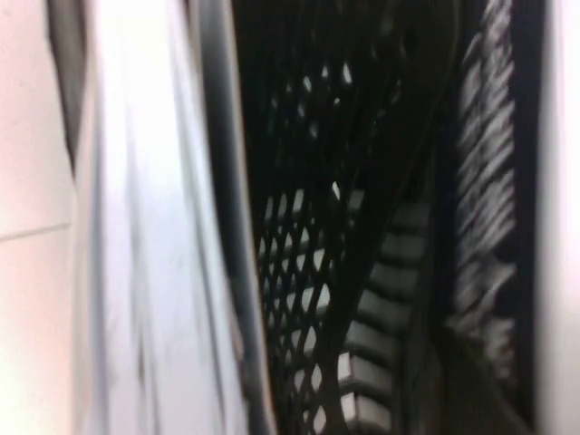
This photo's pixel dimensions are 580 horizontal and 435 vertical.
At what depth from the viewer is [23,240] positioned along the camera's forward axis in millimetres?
359

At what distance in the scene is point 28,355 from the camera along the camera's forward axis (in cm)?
33.3

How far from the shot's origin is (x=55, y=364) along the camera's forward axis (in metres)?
0.336

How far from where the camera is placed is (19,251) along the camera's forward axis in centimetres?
35.6

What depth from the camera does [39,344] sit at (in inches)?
13.28

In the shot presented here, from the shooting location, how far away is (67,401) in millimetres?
332

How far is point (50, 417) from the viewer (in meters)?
0.323

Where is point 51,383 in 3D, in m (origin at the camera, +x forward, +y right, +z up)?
(0.331, -0.141, -0.095)

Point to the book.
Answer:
(481, 181)

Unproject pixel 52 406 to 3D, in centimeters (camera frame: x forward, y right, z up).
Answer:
(32.6, -13.8, -10.8)

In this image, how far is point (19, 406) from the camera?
0.320 m
